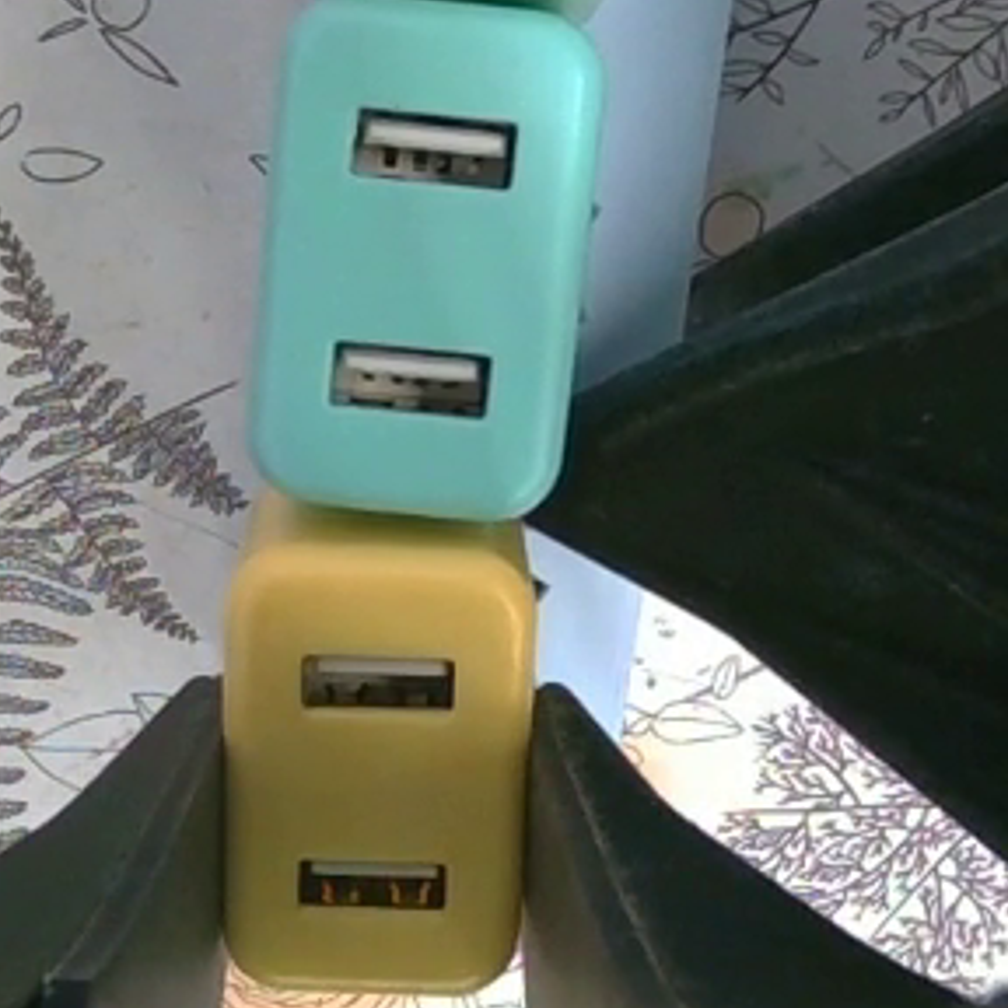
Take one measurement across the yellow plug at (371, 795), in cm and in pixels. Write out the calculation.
Real size: about 4.2 cm
Edges: (360, 991), (388, 520)
Size in pixels = sqrt((388 - 360)^2 + (991 - 520)^2) = 472 px
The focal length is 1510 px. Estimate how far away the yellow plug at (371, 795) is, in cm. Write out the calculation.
Distance = focal length * real size / size in pixels = 1510 * 4.2 / 472 = 13.4 cm
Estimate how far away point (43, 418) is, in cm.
19.5
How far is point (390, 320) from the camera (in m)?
0.118
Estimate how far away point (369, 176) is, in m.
0.115
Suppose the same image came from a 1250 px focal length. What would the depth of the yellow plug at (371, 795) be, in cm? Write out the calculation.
Distance = focal length * real size / size in pixels = 1250 * 4.2 / 472 = 11.1 cm
